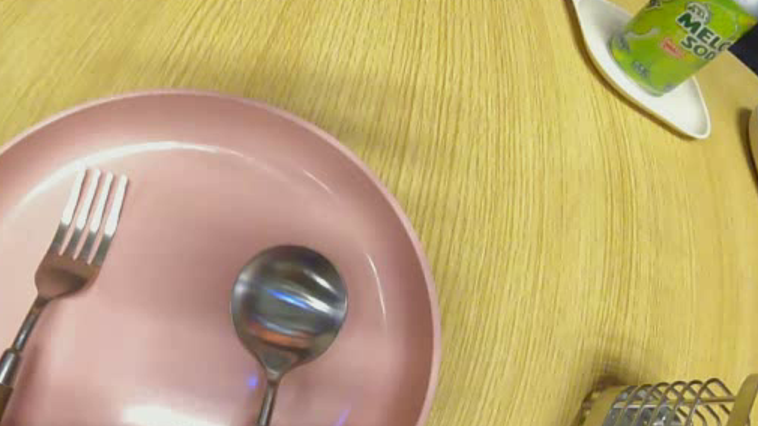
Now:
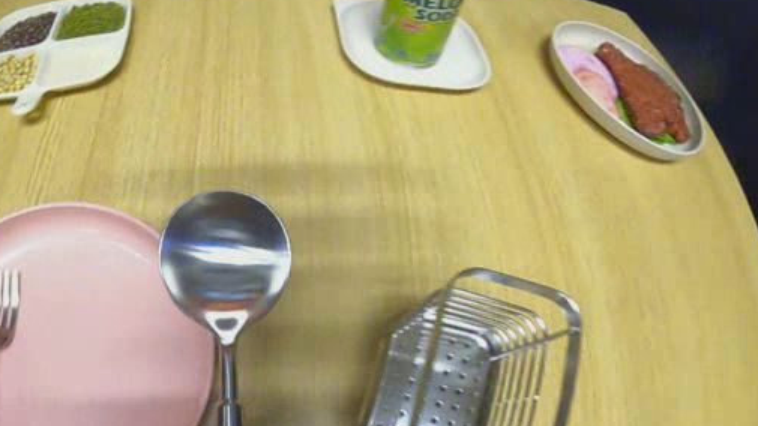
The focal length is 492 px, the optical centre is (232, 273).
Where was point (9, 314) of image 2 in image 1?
[96, 243]
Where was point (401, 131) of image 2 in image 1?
[633, 157]
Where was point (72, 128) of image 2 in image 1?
[244, 9]
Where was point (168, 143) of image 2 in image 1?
[380, 67]
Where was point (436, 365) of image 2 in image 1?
out of view
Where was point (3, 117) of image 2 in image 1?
out of view
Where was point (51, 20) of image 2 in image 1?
out of view
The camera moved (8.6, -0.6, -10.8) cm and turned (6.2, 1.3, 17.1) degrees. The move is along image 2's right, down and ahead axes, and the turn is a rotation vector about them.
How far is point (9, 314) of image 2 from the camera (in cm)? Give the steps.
Same point in image 1: (96, 243)
Lens distortion: too large to triangulate
Depth by eye ≈ 30.2 cm
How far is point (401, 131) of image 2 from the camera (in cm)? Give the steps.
Same point in image 1: (633, 157)
Lens distortion: too large to triangulate
Depth by eye ≈ 35.3 cm
